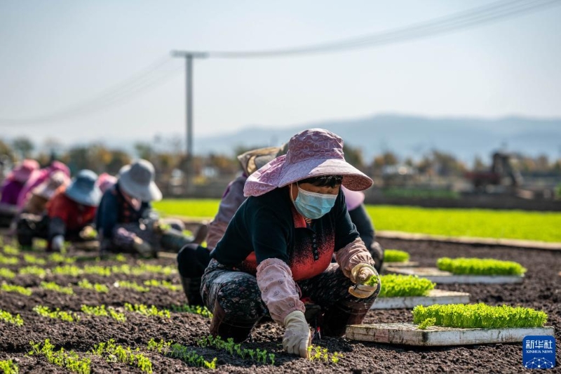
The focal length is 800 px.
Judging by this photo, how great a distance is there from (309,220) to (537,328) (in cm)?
158

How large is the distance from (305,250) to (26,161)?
45.4 feet

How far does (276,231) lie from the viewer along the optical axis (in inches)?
180

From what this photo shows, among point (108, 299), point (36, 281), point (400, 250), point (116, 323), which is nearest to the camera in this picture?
point (116, 323)

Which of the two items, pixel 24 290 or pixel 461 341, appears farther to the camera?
pixel 24 290

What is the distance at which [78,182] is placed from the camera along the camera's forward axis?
12070 millimetres

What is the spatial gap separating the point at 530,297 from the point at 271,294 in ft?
12.2

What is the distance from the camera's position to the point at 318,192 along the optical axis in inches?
181

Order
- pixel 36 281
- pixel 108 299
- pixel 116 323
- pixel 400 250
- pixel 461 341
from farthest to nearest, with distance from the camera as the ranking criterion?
pixel 400 250 > pixel 36 281 > pixel 108 299 > pixel 116 323 > pixel 461 341

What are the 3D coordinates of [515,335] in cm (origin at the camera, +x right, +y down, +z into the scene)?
(145, 91, 494)

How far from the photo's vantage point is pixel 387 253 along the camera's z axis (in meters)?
9.28

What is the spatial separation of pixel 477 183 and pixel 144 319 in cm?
4529

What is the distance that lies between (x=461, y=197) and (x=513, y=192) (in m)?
7.19

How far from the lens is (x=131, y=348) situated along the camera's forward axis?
15.9ft

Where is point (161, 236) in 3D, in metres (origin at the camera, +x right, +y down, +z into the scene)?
(-1.67, 0.69, 11.21)

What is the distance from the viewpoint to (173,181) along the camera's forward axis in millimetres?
60406

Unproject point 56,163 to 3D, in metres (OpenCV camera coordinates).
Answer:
(-4.52, -0.47, 16.12)

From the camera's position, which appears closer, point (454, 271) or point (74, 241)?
point (454, 271)

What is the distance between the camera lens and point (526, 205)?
2878cm

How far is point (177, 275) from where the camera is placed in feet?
29.6

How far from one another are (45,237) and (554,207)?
788 inches

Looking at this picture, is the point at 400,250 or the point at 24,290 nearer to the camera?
the point at 24,290

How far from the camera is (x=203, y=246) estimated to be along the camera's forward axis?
6.59 metres
